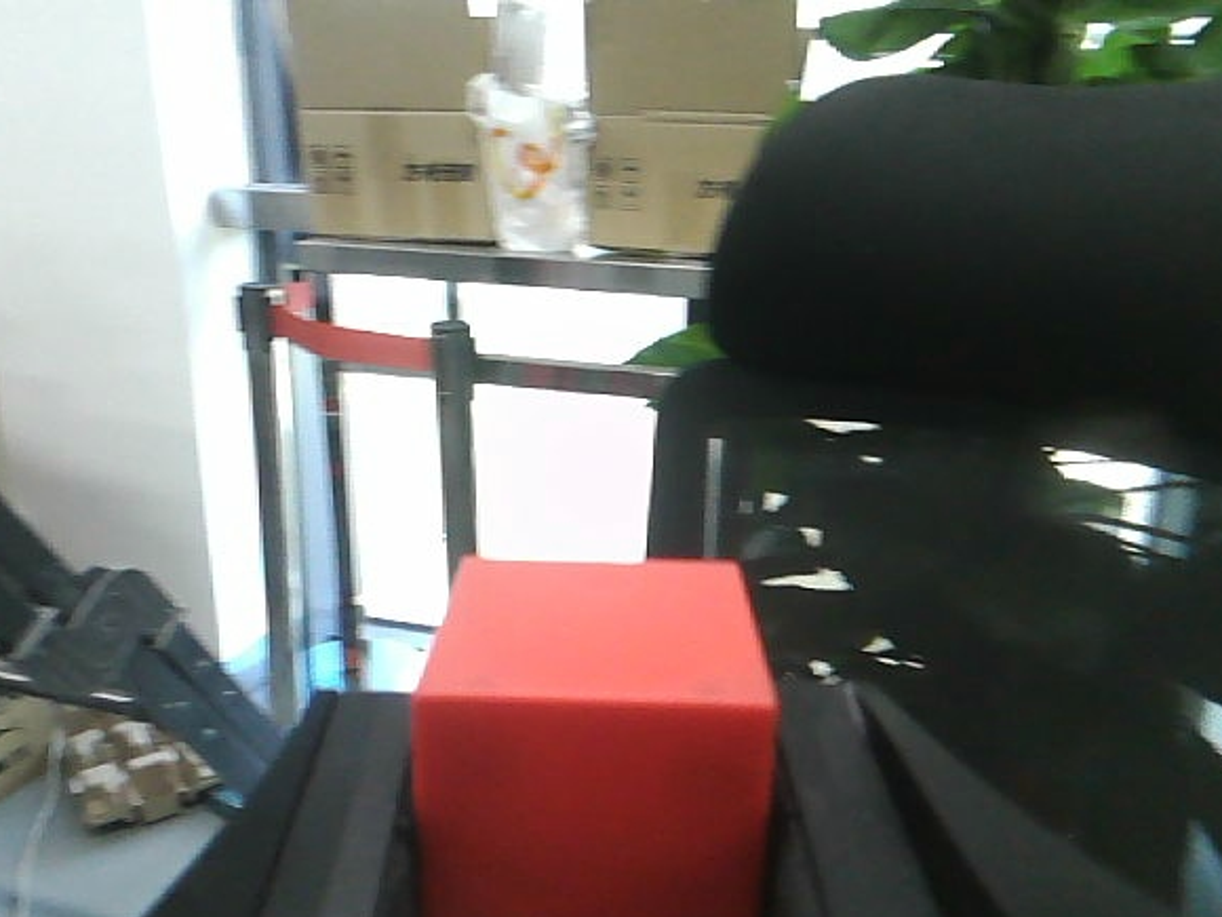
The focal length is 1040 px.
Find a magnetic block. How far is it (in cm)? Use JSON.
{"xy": [595, 700], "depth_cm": 8.6}
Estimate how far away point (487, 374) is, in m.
1.296
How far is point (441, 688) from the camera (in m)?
0.088
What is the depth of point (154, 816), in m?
1.669
